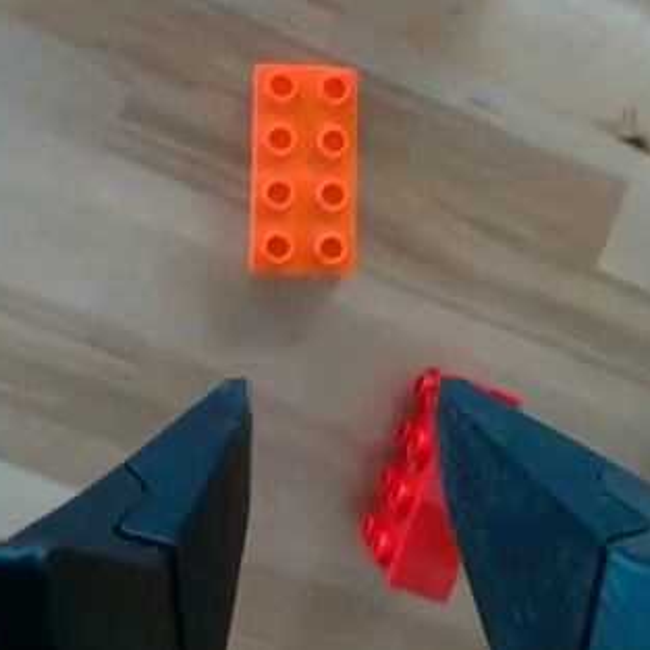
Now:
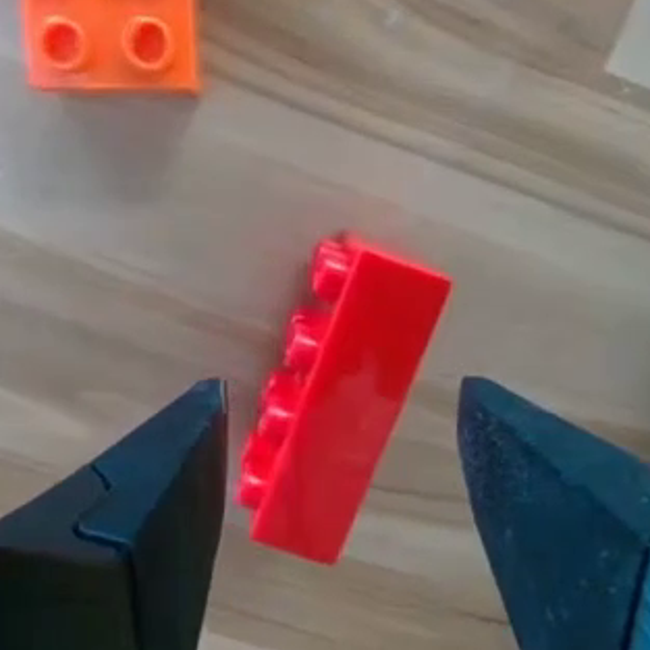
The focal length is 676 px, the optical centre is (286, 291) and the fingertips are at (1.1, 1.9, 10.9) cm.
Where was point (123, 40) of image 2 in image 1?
[316, 245]
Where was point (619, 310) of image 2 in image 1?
[617, 428]
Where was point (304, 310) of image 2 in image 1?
[411, 419]
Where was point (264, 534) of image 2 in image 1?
[396, 582]
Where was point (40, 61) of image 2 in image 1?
[260, 256]
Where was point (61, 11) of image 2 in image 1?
[278, 228]
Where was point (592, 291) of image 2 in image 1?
[599, 414]
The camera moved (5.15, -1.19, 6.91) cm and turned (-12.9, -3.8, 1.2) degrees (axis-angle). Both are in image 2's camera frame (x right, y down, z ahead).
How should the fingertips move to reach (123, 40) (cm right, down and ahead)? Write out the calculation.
Same point in image 1: (316, 245)
Lens distortion: small
Corrected for the turn = (316, 245) rotated by (12.9, 3.8, -1.2) degrees = (361, 85)
Parallax in x = 361 - 123 = 238 px
Pixels from centre = 361 - 286 = 75 px
Depth = (focal length * move right - pixels from centre * move ahead) / parallax = (676 * 5.15 - 75 * 6.91) / 238 = (3481.4 - 518.25) / 238 = 2963.15 / 238 = 12.5 cm
Right of the camera = (x - centre x) * depth / focal length = (123 - 286) * 12.5 / 676 = -3.0 cm
Down from the camera = (y - centre y) * depth / focal length = (40 - 291) * 12.5 / 676 = -4.6 cm
From the fingertips = (right, down, depth) - fingertips = (-3.0, -4.6, 12.5) - (1.1, 1.9, 10.9) = (-4.1, -6.5, 1.6) cm
Between the fingers? no
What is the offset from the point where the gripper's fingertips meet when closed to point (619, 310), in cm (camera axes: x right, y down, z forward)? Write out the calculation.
Same point in image 1: (617, 428)
Lens distortion: small
Corrected for the turn = (617, 428) rotated by (12.9, 3.8, -1.2) degrees = (669, 268)
Parallax in x = 669 - 619 = 50 px
Pixels from centre = 669 - 286 = 383 px
Depth = (focal length * move right - pixels from centre * move ahead) / parallax = (676 * 5.15 - 383 * 6.91) / 50 = (3481.4 - 2646.53) / 50 = 834.87 / 50 = 16.7 cm
Right of the camera = (x - centre x) * depth / focal length = (619 - 286) * 16.7 / 676 = 8.2 cm
Down from the camera = (y - centre y) * depth / focal length = (310 - 291) * 16.7 / 676 = 0.5 cm
From the fingertips = (right, down, depth) - fingertips = (8.2, 0.5, 16.7) - (1.1, 1.9, 10.9) = (7.1, -1.4, 5.8) cm
Between the fingers? no
